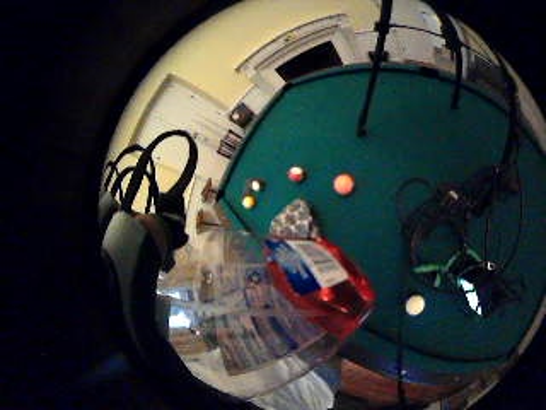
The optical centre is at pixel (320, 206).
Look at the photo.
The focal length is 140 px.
From pixel (365, 221) to pixel (391, 111) it is 41.5 cm.
Going straight from pixel (280, 195) to pixel (357, 154) covers 33.6 cm.
The distance of pixel (307, 228) from pixel (338, 193) is about 14.4 cm.
The range from the camera to pixel (338, 193) is 42.5 cm.
Pixel (365, 221) lies at roughly 35.6 cm from the camera.
Between pixel (357, 154) and pixel (280, 195), the nearer to the camera turns out to be pixel (357, 154).
